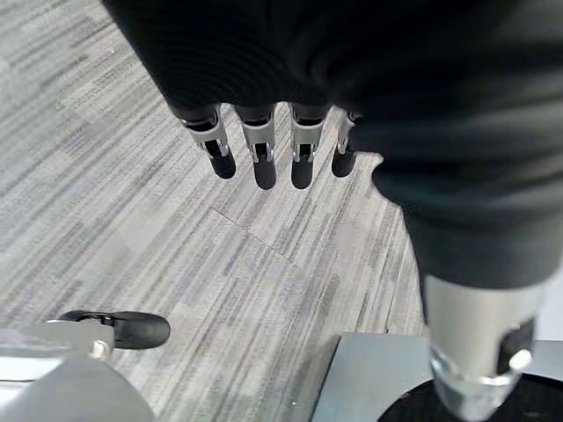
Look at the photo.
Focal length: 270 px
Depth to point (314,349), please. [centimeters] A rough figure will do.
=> It's about 64 cm away.
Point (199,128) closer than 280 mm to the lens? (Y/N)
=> Y
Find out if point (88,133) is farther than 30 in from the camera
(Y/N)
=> N
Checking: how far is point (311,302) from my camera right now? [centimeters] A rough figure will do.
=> Roughly 68 cm from the viewpoint.
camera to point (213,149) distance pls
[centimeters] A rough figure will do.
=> It's roughly 15 cm from the lens.
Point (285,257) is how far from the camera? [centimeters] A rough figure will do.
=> 68 cm or so.
